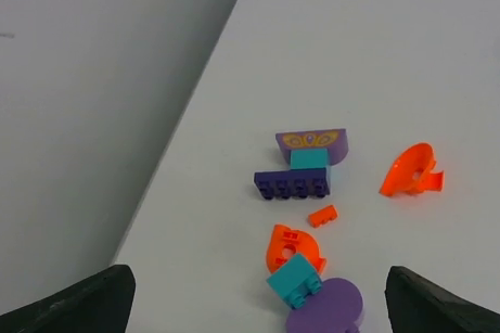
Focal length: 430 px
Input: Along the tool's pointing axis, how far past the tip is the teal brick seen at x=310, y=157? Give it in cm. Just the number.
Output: 19.9
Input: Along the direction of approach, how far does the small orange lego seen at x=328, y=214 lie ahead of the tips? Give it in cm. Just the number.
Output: 16.3
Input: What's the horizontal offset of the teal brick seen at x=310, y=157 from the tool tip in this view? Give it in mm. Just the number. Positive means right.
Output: +38
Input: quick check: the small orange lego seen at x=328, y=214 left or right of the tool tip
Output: right
